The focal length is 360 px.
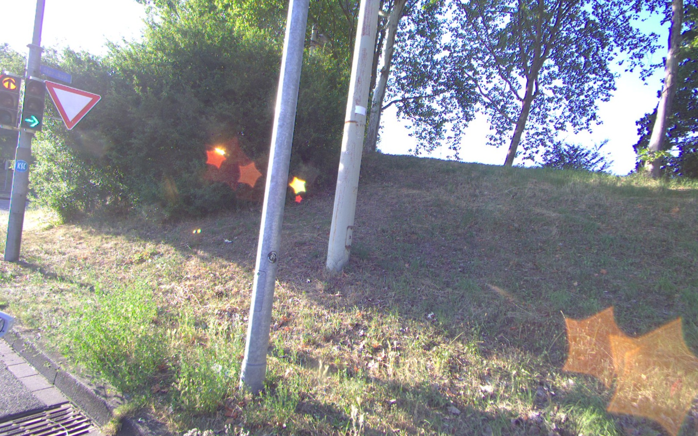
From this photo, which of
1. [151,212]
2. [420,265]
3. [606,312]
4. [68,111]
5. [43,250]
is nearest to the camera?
[606,312]

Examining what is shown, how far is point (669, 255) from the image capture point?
18.5 feet

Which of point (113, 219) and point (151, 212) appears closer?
point (151, 212)

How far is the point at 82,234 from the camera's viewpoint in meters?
8.57

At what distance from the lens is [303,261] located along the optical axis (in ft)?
19.6

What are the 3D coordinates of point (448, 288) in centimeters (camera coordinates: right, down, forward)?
(138, 83, 508)

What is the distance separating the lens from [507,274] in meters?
5.56

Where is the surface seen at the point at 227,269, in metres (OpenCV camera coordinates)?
(-2.03, 0.66, 5.93)

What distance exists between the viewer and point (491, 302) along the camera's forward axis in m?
4.68

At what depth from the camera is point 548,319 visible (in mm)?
4187

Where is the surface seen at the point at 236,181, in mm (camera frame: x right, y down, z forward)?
(-2888, -1133, 9054)

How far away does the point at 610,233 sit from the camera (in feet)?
22.7

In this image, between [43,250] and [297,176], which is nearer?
[43,250]

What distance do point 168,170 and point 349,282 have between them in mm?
6362

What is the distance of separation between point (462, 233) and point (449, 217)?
1.00m

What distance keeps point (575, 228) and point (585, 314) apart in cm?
351

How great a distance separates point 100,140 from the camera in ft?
29.8

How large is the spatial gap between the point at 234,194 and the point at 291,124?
650 cm

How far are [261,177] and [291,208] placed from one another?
115cm

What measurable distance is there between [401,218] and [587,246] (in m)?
3.52

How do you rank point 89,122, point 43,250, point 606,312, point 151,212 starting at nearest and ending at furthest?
1. point 606,312
2. point 43,250
3. point 151,212
4. point 89,122

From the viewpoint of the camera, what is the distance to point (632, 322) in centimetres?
410

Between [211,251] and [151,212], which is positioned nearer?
[211,251]
